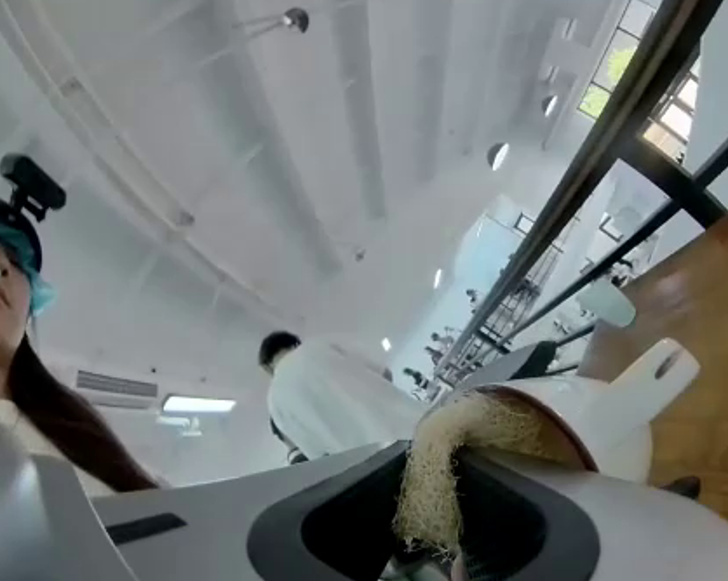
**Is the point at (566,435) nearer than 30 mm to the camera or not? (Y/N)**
N.

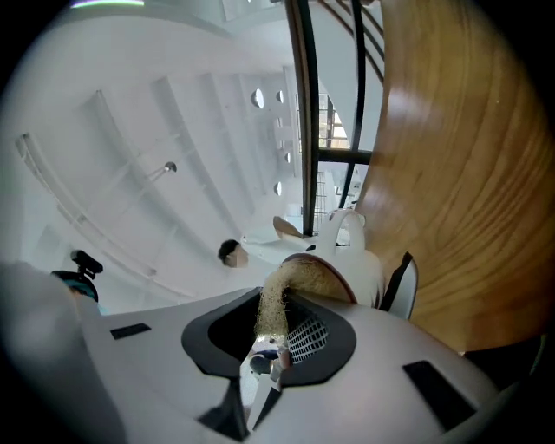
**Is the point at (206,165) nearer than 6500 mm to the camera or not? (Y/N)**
Y.

